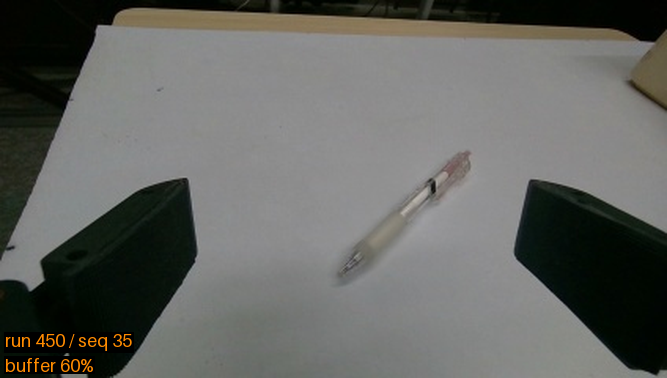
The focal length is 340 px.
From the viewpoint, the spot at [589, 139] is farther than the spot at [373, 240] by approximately five inches.
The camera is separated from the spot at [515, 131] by twelve inches.
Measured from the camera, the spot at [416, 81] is thirteen inches away.
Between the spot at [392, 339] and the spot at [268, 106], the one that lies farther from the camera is the spot at [268, 106].
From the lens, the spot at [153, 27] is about fourteen inches away.
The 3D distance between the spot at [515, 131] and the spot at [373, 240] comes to eight inches.
